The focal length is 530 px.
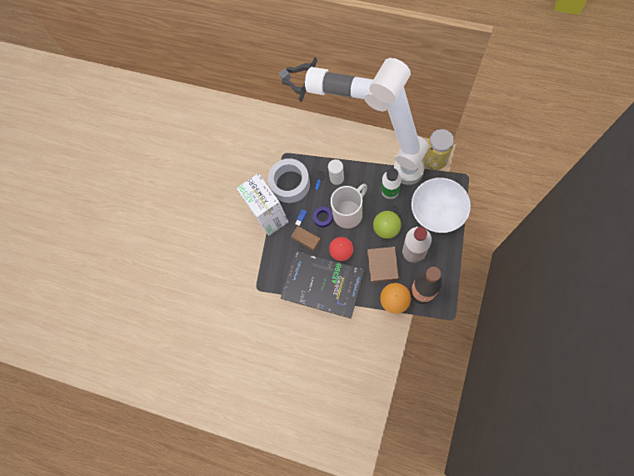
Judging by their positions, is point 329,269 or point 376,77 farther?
point 329,269

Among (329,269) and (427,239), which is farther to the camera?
(329,269)

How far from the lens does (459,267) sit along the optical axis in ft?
4.426

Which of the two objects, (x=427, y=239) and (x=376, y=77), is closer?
(x=376, y=77)

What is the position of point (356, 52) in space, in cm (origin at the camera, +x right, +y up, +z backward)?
(11.9, 56.3, -160.6)

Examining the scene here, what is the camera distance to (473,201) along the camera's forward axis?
2.341 meters

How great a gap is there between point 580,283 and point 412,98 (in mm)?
888

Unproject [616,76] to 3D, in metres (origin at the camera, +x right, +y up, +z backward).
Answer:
(1.390, 0.749, -2.443)

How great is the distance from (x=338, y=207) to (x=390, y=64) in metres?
0.458

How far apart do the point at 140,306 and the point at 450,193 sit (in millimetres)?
868

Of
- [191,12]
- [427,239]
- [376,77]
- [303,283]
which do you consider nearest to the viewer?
[376,77]

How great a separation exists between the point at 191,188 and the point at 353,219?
473mm

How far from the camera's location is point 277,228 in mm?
1414

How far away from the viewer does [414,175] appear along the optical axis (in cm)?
139.0

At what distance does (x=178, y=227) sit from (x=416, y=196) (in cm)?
64.8

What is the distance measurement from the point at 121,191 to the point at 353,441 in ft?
3.008

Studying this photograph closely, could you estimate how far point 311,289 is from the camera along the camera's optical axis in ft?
4.436

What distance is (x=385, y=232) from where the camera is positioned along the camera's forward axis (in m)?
1.335

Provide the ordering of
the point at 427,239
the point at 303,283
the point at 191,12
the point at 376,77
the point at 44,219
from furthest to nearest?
the point at 191,12 > the point at 44,219 > the point at 303,283 > the point at 427,239 > the point at 376,77

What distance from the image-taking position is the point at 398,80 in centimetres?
104.8

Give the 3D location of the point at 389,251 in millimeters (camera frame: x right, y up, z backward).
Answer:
(185, -34, -1352)

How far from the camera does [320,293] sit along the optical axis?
1.347 metres

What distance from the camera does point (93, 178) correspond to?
151.1 centimetres
